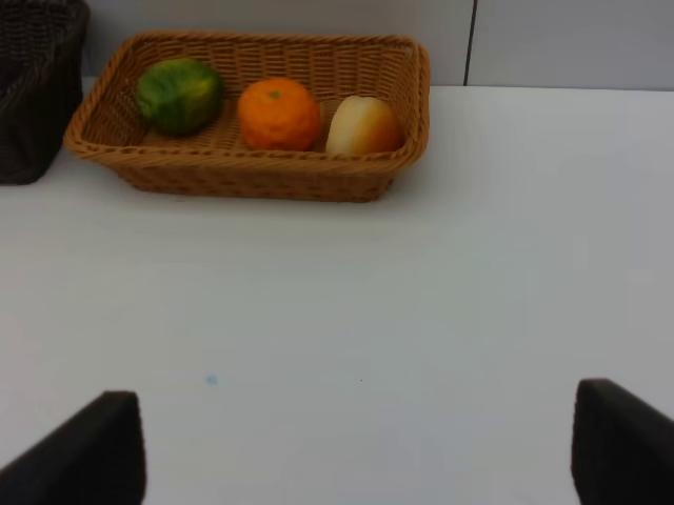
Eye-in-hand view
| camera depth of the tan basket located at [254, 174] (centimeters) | 51.6 |
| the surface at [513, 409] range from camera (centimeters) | 41.0 |
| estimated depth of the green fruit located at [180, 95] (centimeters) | 56.4 |
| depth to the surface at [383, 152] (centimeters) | 51.2 |
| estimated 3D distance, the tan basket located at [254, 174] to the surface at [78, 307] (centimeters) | 17.0 |
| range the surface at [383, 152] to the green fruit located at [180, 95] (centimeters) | 19.3 |
